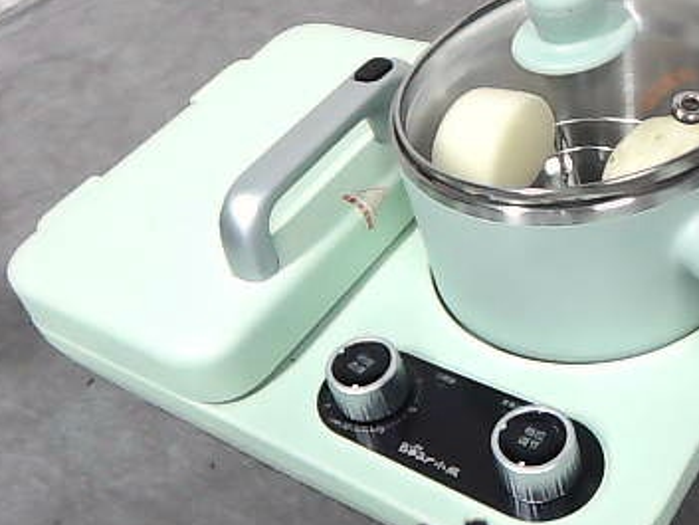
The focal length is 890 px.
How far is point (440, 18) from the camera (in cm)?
71.2
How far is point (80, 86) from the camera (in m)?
0.751
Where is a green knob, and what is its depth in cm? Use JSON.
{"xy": [565, 12], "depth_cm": 32.7}
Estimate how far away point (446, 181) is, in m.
0.334
